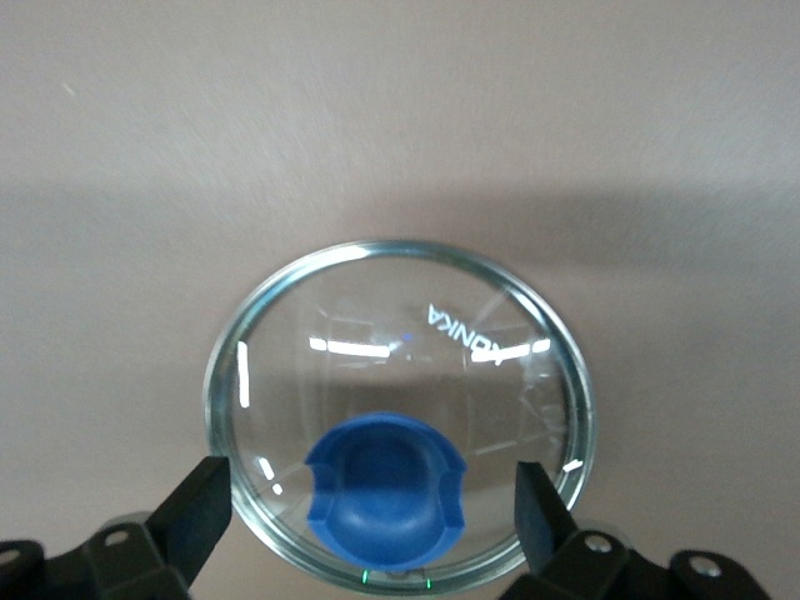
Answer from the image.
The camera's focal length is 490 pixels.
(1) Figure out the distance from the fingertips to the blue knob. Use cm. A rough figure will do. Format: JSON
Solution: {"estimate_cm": 1}
